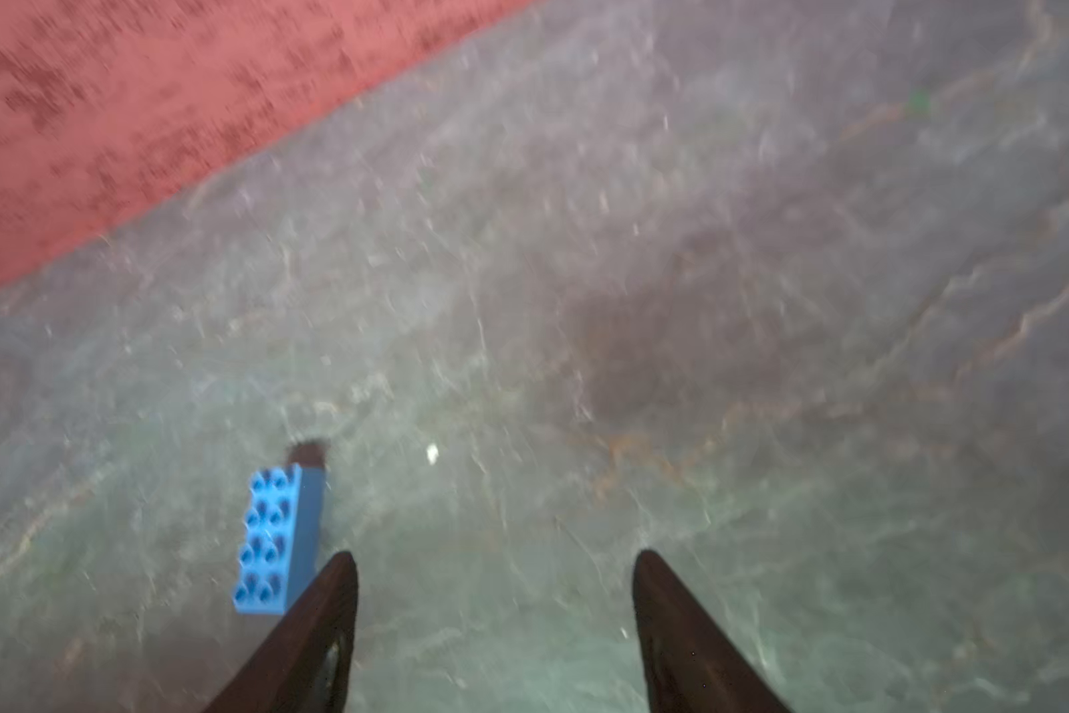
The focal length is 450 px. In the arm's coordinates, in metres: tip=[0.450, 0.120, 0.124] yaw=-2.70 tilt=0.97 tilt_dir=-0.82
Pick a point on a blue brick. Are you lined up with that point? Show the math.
Blue brick: at (285, 509)
Spot straight below the gripper: (605, 566)
Offset right in the picture ≈ -0.158 m
Offset up in the picture ≈ 0.022 m
Picture right, in the arm's axes = (cos(yaw), sin(yaw)) = (cos(-2.70), sin(-2.70)) = (-0.904, -0.427)
Picture up, in the arm's axes = (-sin(yaw), cos(yaw)) = (0.427, -0.904)
Move = offset right × picture right + offset up × picture up = -0.158 × (-0.904, -0.427) + 0.022 × (0.427, -0.904) = (0.152, 0.048) m
Target = tip + move = (0.450, 0.120) + (0.152, 0.048) = (0.602, 0.168) m
Distance to move = √(0.152² + 0.048²) = 0.159 m
Lined up (within 0.02 m)? 0.159 ≥ 0.02, so no
